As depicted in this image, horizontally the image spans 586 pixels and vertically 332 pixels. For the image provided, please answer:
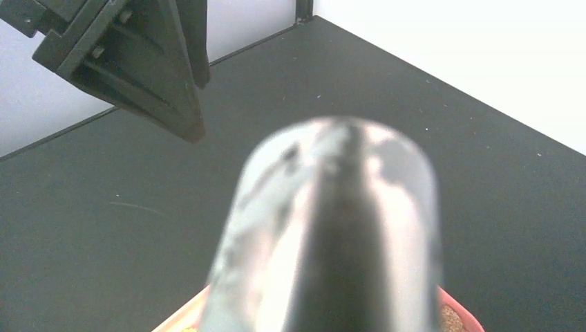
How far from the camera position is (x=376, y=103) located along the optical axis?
0.48 metres

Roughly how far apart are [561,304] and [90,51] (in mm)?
436

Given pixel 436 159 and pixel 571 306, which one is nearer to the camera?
pixel 571 306

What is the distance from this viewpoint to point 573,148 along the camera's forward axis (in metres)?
0.44

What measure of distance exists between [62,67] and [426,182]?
381mm

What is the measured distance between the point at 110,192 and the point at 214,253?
0.535ft

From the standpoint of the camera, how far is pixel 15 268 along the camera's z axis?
0.32 m

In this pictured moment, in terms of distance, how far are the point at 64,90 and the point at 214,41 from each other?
280 millimetres

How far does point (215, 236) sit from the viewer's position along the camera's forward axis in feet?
1.11

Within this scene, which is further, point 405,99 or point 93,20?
point 405,99

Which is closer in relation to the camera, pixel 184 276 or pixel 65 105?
pixel 184 276

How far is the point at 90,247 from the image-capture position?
12.99 inches

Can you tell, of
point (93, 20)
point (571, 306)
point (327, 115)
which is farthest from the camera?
point (327, 115)

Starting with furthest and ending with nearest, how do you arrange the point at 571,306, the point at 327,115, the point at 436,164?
the point at 327,115
the point at 436,164
the point at 571,306

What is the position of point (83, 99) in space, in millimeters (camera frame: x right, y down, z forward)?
(-334, -108, 479)

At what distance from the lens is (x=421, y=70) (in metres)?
0.54

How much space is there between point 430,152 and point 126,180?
41.0cm

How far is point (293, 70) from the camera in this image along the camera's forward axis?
53.1 centimetres

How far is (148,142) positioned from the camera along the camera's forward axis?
0.43 m

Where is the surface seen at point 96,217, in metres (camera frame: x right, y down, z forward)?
(-0.230, 0.060, 0.352)

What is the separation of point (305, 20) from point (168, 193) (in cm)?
48.7

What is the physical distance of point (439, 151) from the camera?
41.7cm

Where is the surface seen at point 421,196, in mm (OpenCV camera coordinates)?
(164, 37, 371)
